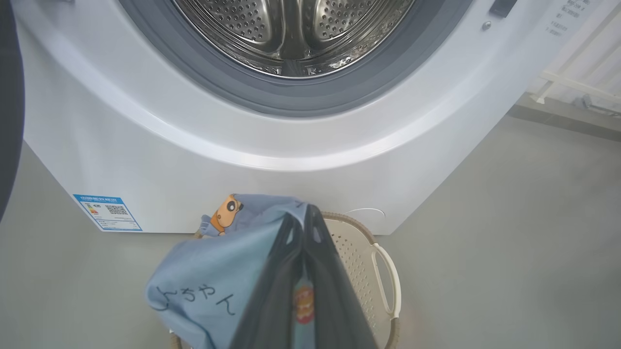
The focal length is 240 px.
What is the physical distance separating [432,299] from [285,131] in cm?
45.0

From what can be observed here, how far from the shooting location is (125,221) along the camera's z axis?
38.2 centimetres

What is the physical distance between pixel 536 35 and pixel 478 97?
7.8 cm

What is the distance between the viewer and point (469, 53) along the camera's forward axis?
256mm

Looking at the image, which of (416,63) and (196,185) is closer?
(416,63)

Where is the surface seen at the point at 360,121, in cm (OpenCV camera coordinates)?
(6.7, -6.0, 30.9)

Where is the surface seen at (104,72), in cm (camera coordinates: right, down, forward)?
(-19.8, -9.2, 22.2)

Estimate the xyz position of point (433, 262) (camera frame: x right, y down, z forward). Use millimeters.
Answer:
(281, 217, 528)

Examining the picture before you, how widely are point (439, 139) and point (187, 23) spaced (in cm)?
34.7

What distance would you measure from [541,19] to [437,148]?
0.578 ft

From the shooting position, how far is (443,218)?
629 mm

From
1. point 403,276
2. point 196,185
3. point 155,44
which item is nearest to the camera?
point 155,44

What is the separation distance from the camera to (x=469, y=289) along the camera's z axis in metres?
0.502

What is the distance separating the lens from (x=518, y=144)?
102.9 cm

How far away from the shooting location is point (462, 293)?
49.0 cm

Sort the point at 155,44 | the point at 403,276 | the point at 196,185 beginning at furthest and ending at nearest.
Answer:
1. the point at 403,276
2. the point at 196,185
3. the point at 155,44

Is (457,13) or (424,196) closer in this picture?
(457,13)

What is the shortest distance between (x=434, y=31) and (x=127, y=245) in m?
0.560

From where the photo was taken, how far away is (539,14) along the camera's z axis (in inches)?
8.53

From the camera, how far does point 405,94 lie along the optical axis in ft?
0.940

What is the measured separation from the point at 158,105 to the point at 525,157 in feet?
4.244

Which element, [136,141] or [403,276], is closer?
[136,141]

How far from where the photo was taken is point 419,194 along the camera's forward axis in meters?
0.431
